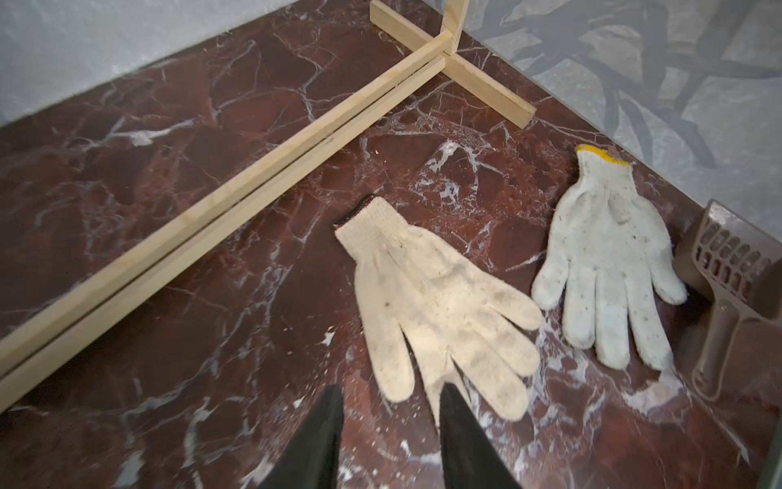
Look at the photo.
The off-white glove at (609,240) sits 304 mm from the gripper's fingertips.
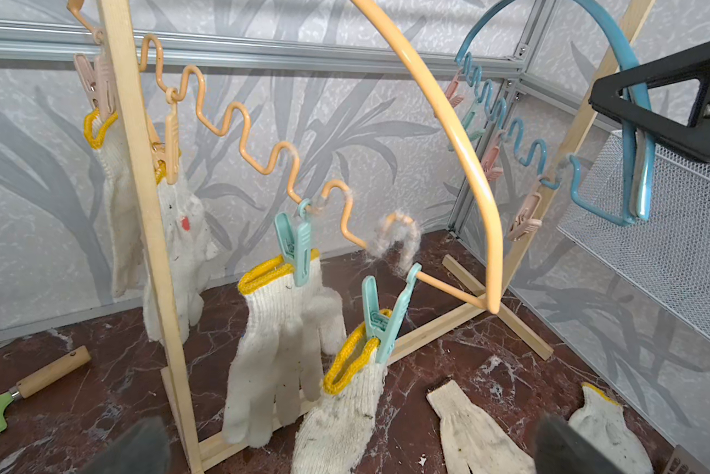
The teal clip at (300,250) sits 178 mm from the gripper's fingertips.
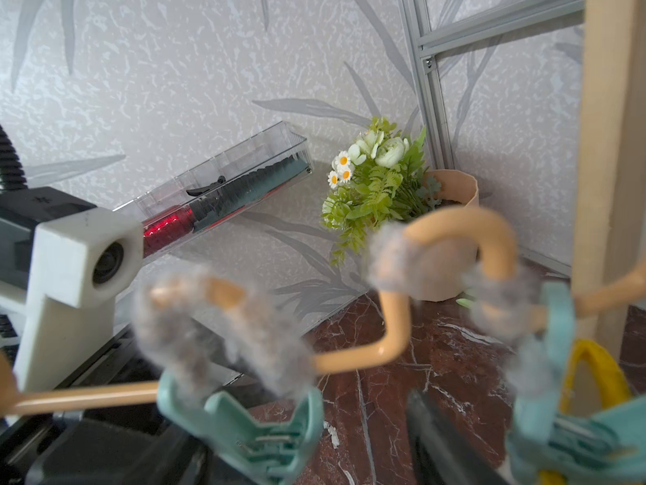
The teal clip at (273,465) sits 22 mm from the gripper's fingertips.
